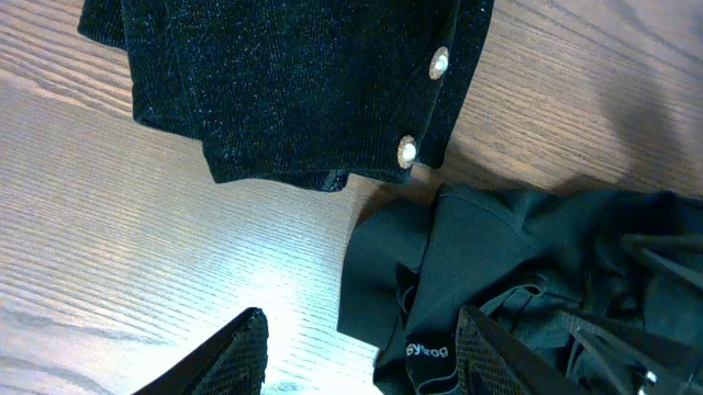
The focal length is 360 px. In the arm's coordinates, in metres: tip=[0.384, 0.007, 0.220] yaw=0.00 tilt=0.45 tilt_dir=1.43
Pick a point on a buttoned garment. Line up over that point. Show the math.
Buttoned garment: pixel (285, 89)
Going straight down, the gripper lands at: (335, 233)
Offset right in the image: about -0.041 m
Offset up in the image: about 0.115 m
Image right, in the arm's axes = (cos(yaw), sin(yaw)) = (cos(0.00), sin(0.00)) = (1.000, 0.000)
Image up, in the arm's axes = (-sin(yaw), cos(yaw)) = (0.000, 1.000)
Move = offset right * image right + offset up * image up = -0.041 * (1.000, 0.000) + 0.115 * (0.000, 1.000) = (-0.041, 0.115) m
Target = tip + move = (0.384, 0.007) + (-0.041, 0.115) = (0.343, 0.122) m
Distance to move = sqrt((-0.041)^2 + 0.115^2) = 0.122 m
Lined up before the move (within 0.02 m)? 0.122 >= 0.02, so no
